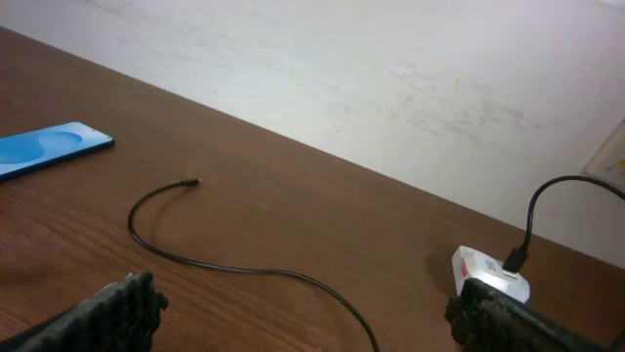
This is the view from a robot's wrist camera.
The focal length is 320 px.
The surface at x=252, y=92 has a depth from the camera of 0.638 m.
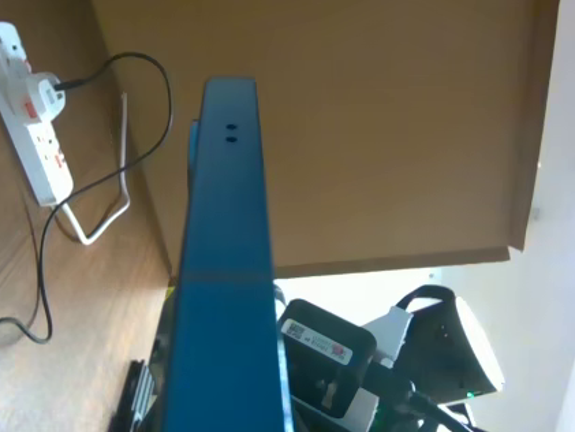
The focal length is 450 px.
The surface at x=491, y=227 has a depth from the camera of 1.012 m.
